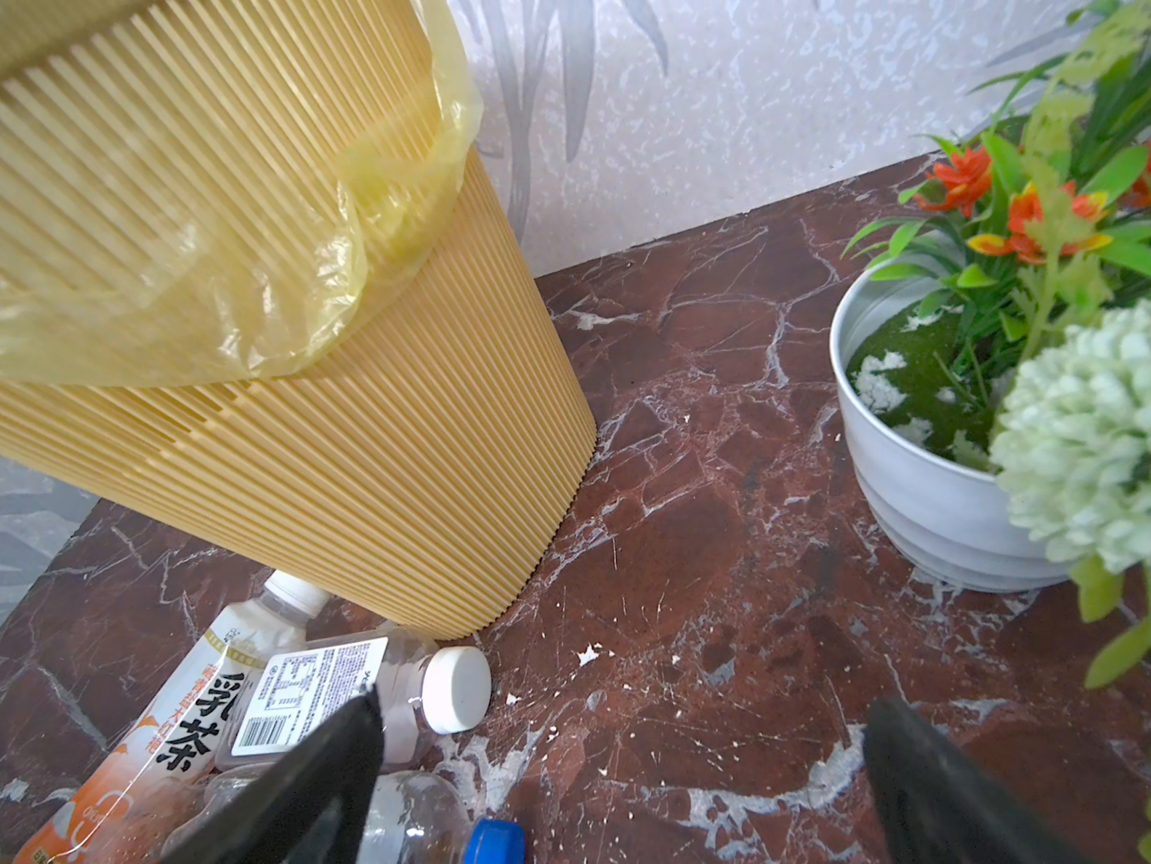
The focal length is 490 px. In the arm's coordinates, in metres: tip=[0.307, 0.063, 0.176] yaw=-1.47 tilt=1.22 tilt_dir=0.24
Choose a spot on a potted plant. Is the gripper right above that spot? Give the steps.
Potted plant: pixel (1083, 365)
Going straight down, the gripper lands at: (750, 823)
Error right in the picture ≈ 0.110 m
Error up in the picture ≈ 0.058 m
Picture right, in the arm's axes = (cos(yaw), sin(yaw)) = (cos(-1.47), sin(-1.47)) = (0.101, -0.995)
Picture up, in the arm's axes = (-sin(yaw), cos(yaw)) = (0.995, 0.101)
Move = error right × picture right + error up × picture up = 0.110 × (0.101, -0.995) + 0.058 × (0.995, 0.101) = (0.069, -0.104) m
Goal = tip + move = (0.307, 0.063) + (0.069, -0.104) = (0.376, -0.041) m
Distance to move = √(0.069² + (-0.104)²) = 0.125 m
Lined up (within 0.02 m)? 0.125 ≥ 0.02, so no
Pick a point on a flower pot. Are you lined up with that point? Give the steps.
Flower pot: pixel (937, 504)
Going straight down, the gripper lands at: (750, 823)
Error right in the picture ≈ 0.094 m
Error up in the picture ≈ 0.073 m
Picture right, in the arm's axes = (cos(yaw), sin(yaw)) = (cos(-1.47), sin(-1.47)) = (0.101, -0.995)
Picture up, in the arm's axes = (-sin(yaw), cos(yaw)) = (0.995, 0.101)
Move = error right × picture right + error up × picture up = 0.094 × (0.101, -0.995) + 0.073 × (0.995, 0.101) = (0.082, -0.086) m
Goal = tip + move = (0.307, 0.063) + (0.082, -0.086) = (0.389, -0.023) m
Distance to move = √(0.082² + (-0.086)²) = 0.119 m
Lined up (within 0.02 m)? 0.119 ≥ 0.02, so no
